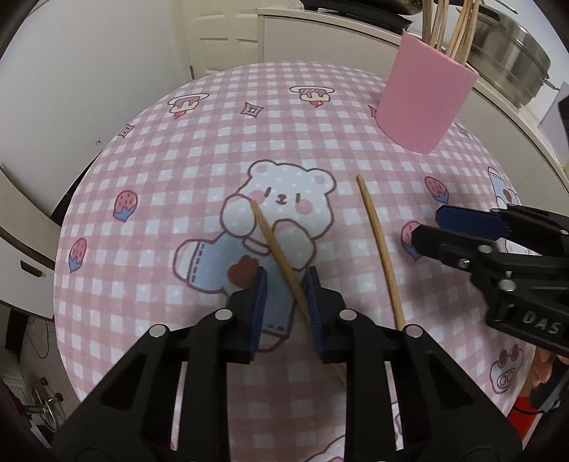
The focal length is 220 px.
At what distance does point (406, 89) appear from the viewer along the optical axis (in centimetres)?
14.9

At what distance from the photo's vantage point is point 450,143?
0.688ft

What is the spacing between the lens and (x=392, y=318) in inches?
4.55

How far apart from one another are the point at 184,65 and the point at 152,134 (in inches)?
59.69

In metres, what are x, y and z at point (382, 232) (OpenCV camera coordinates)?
(0.066, 0.009, 0.142)

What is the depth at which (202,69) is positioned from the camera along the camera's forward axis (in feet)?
3.795

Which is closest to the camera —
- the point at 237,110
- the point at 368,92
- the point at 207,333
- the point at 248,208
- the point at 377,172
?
the point at 207,333

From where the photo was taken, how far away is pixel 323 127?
196 mm

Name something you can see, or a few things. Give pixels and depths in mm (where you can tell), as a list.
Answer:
- white counter [320,32]: 342 mm
- pink checked tablecloth [177,160]: 169 mm
- steel pot [512,64]

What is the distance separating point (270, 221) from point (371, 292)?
7.9 cm

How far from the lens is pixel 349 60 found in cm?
37.1

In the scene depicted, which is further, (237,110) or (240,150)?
(237,110)

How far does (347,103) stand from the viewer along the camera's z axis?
221 millimetres

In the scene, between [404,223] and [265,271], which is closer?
[265,271]

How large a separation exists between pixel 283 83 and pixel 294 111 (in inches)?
2.63

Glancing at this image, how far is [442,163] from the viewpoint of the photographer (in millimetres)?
188

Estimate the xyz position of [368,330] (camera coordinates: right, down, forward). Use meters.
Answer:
(0.029, 0.039, 0.067)

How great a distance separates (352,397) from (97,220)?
208 mm
